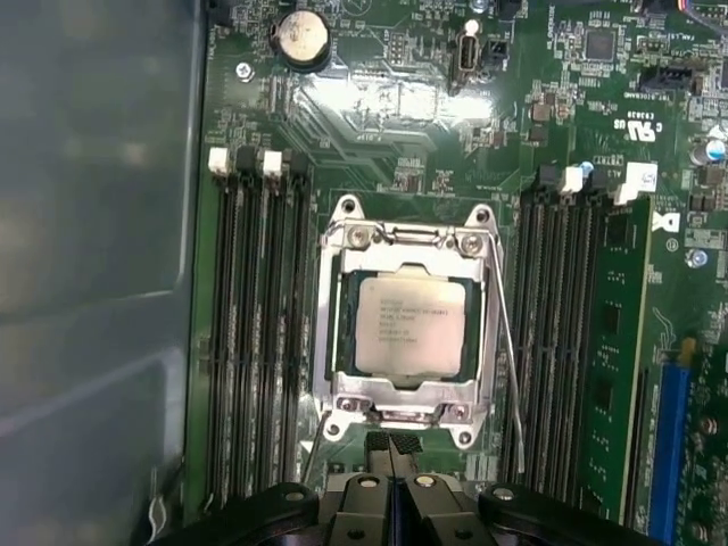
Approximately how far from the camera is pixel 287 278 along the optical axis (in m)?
0.189

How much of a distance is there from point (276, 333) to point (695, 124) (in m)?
0.200

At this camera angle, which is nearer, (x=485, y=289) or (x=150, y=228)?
(x=150, y=228)

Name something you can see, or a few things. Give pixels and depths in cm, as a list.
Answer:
- cpu (412,328): 18.5 cm

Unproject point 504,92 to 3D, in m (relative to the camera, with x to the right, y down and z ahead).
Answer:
(0.060, -0.079, 0.189)

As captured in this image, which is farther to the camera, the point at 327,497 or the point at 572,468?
the point at 572,468

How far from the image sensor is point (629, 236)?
168 mm

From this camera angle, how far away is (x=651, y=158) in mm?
191

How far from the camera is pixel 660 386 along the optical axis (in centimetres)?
19.5

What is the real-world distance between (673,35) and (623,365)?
0.142 metres

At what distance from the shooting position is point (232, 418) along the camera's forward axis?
0.629 ft

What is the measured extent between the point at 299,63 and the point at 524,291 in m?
0.133

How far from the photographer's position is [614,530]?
91mm

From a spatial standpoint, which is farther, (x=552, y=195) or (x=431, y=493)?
(x=552, y=195)

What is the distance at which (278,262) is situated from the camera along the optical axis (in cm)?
18.7

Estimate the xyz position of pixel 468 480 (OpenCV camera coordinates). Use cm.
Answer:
(4.6, 8.7, 19.5)

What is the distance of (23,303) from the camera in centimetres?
9.8

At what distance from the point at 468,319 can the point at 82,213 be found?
142 millimetres
